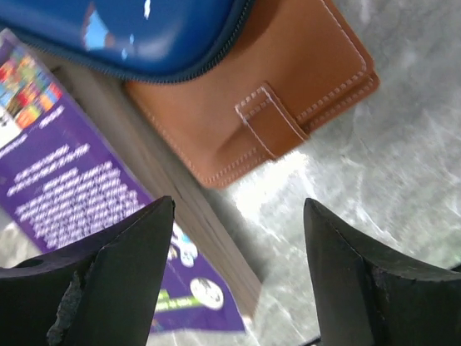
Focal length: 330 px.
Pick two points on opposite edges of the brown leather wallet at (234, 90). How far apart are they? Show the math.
Actual size ≈ 10.2 cm
Opposite edges: (166, 140), (340, 15)
Apparent size = √((340 − 166)² + (140 − 15)²) = 214 px
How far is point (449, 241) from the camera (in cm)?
18.4
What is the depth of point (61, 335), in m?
0.065
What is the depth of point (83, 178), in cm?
18.4
